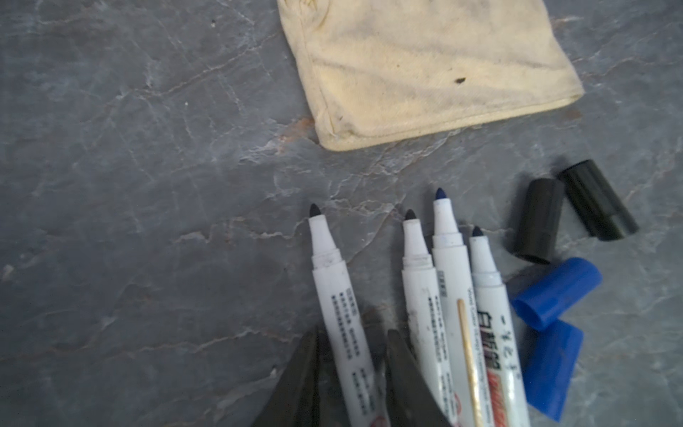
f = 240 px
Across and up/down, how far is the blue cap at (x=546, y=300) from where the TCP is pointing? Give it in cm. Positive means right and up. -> (+8.1, +1.4)
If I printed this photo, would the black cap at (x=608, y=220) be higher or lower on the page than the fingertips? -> Higher
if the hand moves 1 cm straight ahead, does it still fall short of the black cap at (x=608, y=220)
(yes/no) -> Yes
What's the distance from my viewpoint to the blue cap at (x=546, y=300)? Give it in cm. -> 9.7
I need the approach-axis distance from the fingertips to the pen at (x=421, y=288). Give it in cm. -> 0.9
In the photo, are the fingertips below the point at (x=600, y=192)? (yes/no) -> Yes
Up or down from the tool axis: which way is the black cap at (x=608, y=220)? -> up
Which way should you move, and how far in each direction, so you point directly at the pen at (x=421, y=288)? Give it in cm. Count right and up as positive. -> (+3.0, +2.0)
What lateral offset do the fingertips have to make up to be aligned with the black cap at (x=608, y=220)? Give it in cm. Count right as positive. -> +11.6
